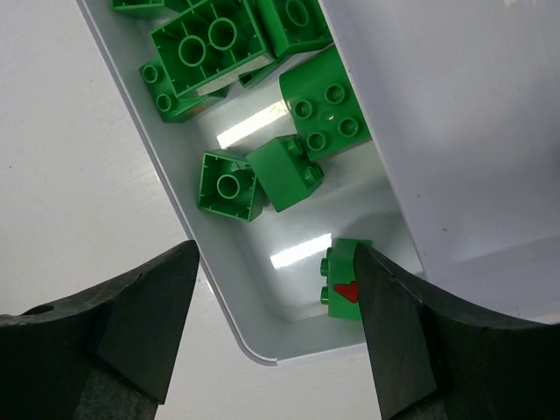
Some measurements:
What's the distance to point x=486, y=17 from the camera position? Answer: Around 6 inches.
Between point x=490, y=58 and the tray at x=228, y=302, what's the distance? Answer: Around 7 inches.
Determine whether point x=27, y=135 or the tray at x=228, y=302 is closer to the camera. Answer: The tray at x=228, y=302.
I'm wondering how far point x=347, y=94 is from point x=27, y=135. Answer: Around 9 inches.
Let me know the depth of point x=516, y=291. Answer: Around 7 inches.
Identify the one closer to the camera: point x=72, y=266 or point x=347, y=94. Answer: Point x=347, y=94.
